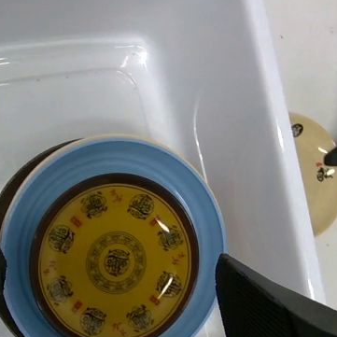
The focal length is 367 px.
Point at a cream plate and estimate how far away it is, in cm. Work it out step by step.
Position in the image: (314, 179)
Opposite edges: (313, 121), (333, 222)
Apparent size = sqrt((333 - 313)^2 + (222 - 121)^2) = 103 px
Real size: about 12.9 cm
Depth = focal length * real size / apparent size = 367 * 12.9 / 103 = 46.0 cm
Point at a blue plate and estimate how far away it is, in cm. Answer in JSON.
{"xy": [210, 233], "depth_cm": 34.2}
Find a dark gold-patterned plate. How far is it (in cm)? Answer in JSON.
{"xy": [117, 261], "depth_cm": 32.0}
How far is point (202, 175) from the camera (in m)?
0.381
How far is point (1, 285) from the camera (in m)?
0.145
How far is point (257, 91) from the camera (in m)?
0.282
